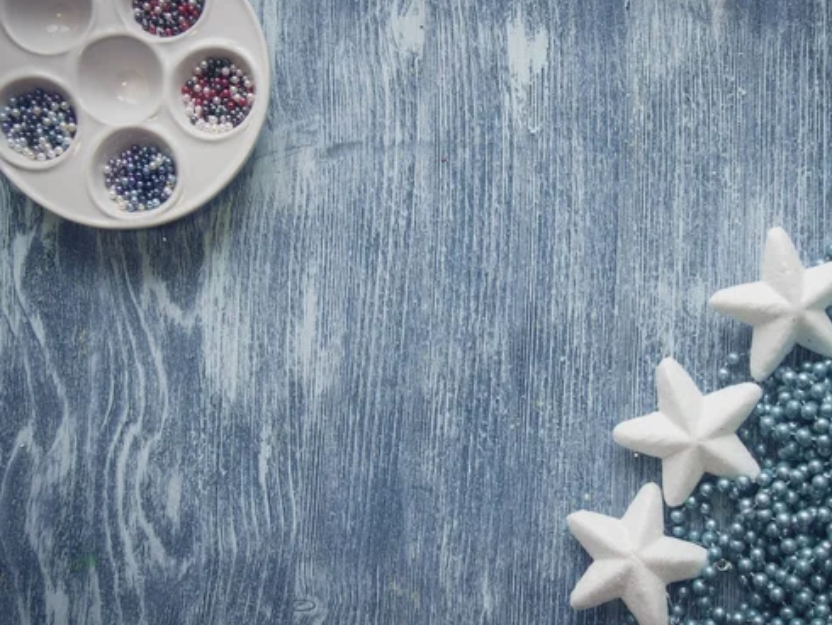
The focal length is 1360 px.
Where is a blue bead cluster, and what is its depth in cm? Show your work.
Location: (140, 177)
Edges: (106, 185), (175, 168)
Size in pixels = √((175 - 106)² + (185 - 168)²) = 71 px
True size ≈ 2.7 cm
Depth = focal length · true size / size in pixels = 1360 · 2.7 / 71 = 51.7 cm
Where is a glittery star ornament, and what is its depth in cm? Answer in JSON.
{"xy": [634, 561], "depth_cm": 50.5}
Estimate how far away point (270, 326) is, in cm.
53.6
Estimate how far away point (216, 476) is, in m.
0.54
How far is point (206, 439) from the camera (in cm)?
53.6
